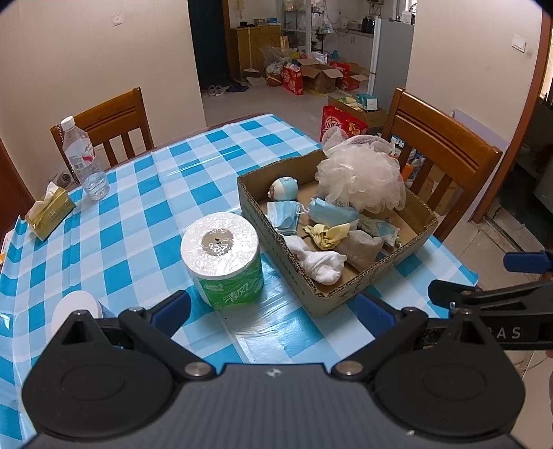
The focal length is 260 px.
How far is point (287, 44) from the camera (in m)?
3.19
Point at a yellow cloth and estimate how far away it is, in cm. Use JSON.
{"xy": [327, 237], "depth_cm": 37.7}
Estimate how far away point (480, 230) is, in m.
1.36
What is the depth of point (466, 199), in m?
0.53
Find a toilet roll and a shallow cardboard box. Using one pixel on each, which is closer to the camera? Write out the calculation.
Toilet roll: pixel (219, 245), depth ≈ 30.1 cm
Shallow cardboard box: pixel (415, 222), depth ≈ 40.7 cm
Depths: 30.1 < 40.7
Answer: toilet roll
